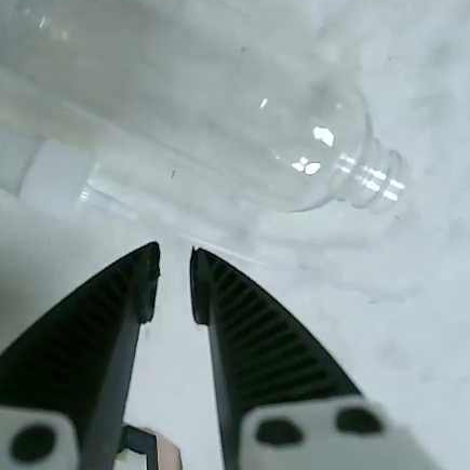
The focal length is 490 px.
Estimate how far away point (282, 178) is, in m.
0.17
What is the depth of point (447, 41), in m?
0.16
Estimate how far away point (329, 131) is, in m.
0.17
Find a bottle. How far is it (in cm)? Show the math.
Pixel: (90, 29)
Opposite edges: (169, 151), (231, 31)
Size in pixels = sqrt((231 - 169)^2 + (151 - 31)^2) = 135 px
Physical size ≈ 4.3 cm
Distance from the camera = focal length * physical size / size in pixels = 490 * 4.3 / 135 = 15.6 cm
